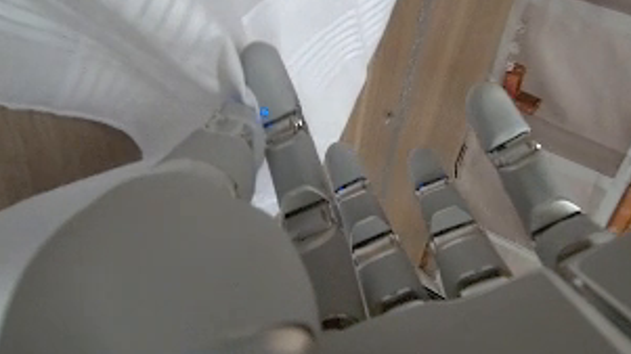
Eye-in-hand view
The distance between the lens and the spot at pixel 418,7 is 15.9 inches.
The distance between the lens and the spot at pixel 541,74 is 25.2 inches.
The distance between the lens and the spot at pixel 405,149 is 21.5 inches.
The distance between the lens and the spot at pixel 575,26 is 23.2 inches.
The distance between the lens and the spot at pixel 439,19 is 17.8 inches.
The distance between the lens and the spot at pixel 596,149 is 25.2 inches.
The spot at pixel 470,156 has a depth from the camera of 30.4 inches.
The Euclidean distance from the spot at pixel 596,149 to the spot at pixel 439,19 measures 13.2 inches.
